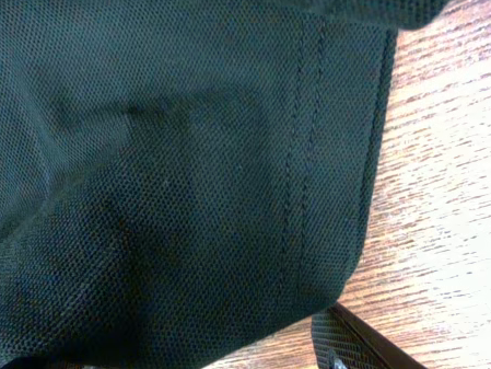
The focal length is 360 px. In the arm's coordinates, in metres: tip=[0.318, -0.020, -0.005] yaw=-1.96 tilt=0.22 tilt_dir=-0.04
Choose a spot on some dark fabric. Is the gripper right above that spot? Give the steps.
Dark fabric: pixel (128, 131)
Spot straight below the gripper: (222, 298)
Error right in the picture: about -0.023 m
Error up in the picture: about 0.048 m
Picture right, in the arm's axes = (cos(yaw), sin(yaw)) = (cos(-1.96), sin(-1.96)) = (-0.379, -0.925)
Picture up, in the arm's axes = (-sin(yaw), cos(yaw)) = (0.925, -0.379)
Move = error right * picture right + error up * picture up = -0.023 * (-0.379, -0.925) + 0.048 * (0.925, -0.379) = (0.053, 0.003) m
New position = tip + move = (0.318, -0.020) + (0.053, 0.003) = (0.371, -0.017) m
Distance to move = sqrt(0.053^2 + 0.003^2) = 0.053 m
Lined up (within 0.02 m)? 0.053 >= 0.02, so no
